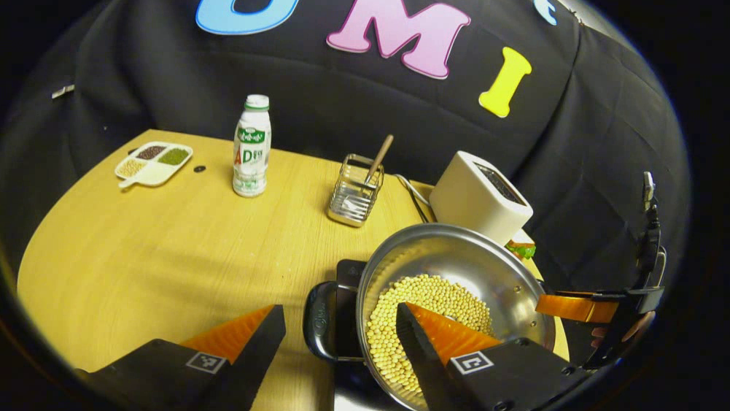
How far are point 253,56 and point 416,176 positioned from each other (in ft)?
2.176

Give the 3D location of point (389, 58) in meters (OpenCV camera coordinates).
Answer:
(0.080, -0.454, 0.521)

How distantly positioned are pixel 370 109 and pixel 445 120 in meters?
0.248

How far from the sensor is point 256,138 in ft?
1.089

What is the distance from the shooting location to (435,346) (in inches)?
3.69

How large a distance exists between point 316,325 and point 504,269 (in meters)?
0.286

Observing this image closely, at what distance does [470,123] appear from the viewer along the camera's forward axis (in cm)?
69.2

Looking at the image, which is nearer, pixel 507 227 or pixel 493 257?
pixel 493 257

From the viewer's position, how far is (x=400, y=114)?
0.640 meters

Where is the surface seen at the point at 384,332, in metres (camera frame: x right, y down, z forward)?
(0.024, 0.145, 0.203)

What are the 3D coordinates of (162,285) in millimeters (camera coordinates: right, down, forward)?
(-259, 124, 202)

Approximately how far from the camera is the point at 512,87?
60.1cm

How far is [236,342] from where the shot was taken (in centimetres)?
8.3

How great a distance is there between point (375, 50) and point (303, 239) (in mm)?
567

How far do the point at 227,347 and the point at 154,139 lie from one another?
2.287 ft

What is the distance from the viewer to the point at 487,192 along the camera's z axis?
373 mm

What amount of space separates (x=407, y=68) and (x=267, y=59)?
38.4cm

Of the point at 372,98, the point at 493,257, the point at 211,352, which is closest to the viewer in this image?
the point at 211,352

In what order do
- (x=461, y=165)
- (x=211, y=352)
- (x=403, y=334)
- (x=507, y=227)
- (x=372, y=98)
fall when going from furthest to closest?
(x=372, y=98) > (x=461, y=165) > (x=507, y=227) > (x=403, y=334) > (x=211, y=352)

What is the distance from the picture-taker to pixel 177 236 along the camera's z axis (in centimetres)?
27.0

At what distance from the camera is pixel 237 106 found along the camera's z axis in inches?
20.40

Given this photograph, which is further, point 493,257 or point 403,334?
point 493,257

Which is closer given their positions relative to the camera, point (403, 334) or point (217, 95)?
point (403, 334)
